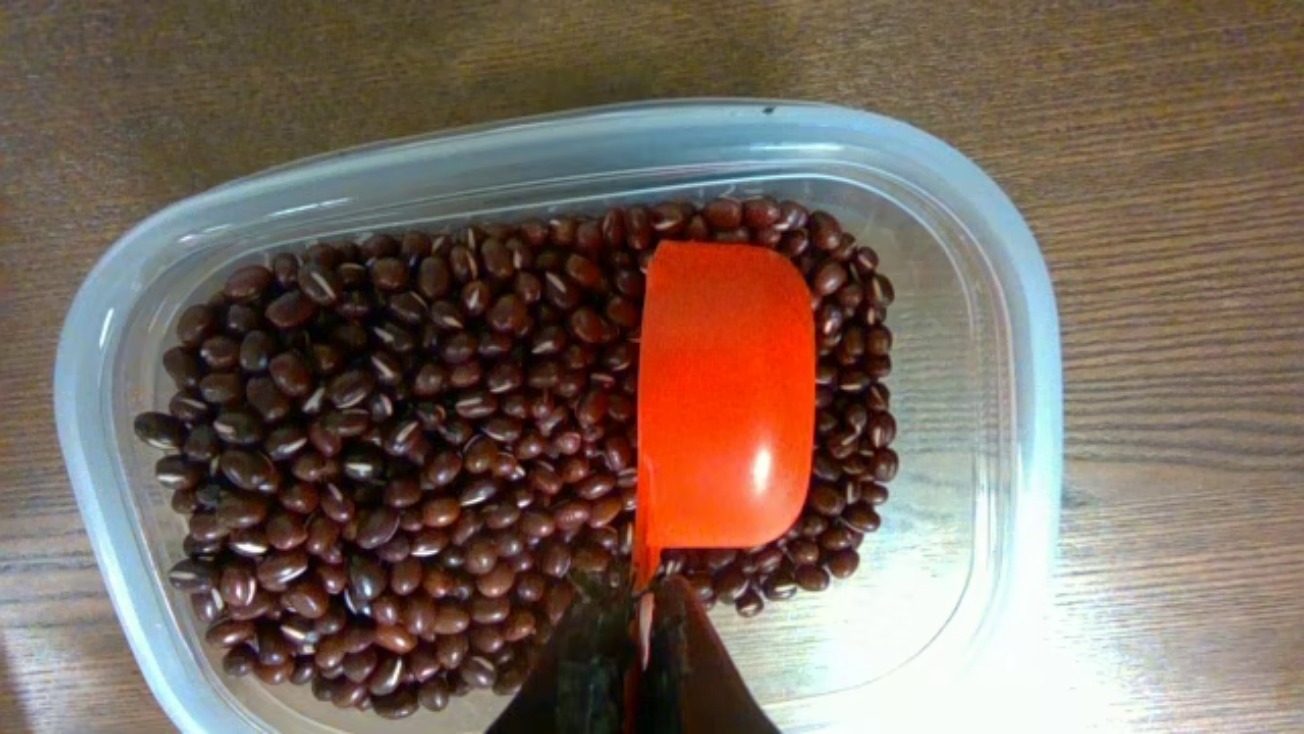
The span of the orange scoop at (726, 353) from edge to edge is 3.1 centimetres.
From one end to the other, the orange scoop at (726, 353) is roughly 5.4 centimetres.
